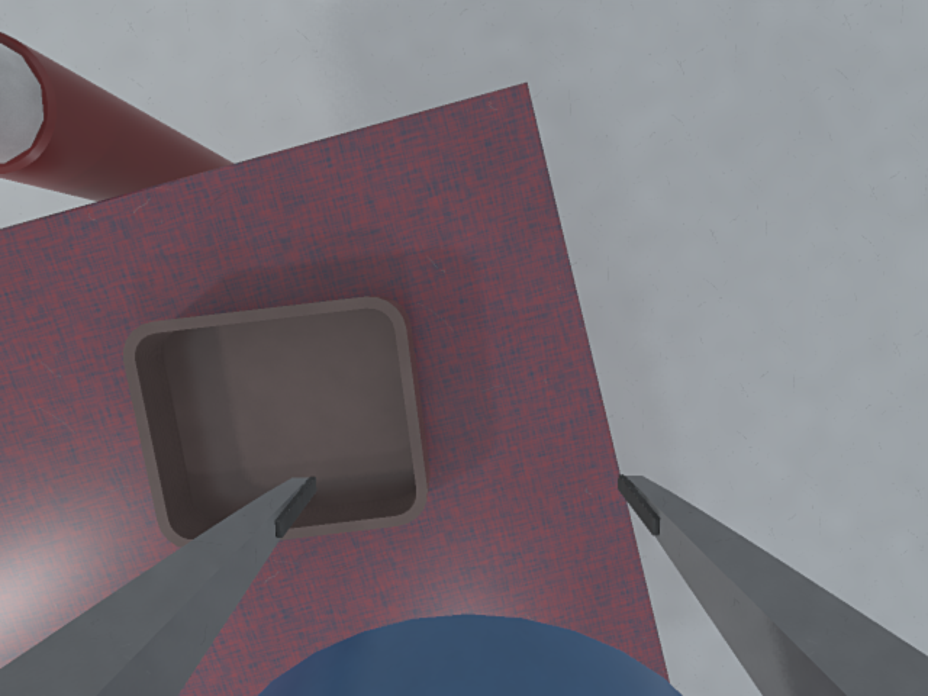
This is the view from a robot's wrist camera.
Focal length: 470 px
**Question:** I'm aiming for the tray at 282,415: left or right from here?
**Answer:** I'm going with left.

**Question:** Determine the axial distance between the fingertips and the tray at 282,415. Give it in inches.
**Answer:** Around 7.2 inches to go.

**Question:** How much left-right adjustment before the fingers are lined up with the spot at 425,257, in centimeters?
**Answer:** 2.9 centimeters left, approximately.

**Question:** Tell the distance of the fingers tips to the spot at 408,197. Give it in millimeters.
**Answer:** 232 millimeters, roughly.

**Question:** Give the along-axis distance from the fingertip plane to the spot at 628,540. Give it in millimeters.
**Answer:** 191 millimeters.

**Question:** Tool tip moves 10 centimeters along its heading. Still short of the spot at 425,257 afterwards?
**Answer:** Yes.

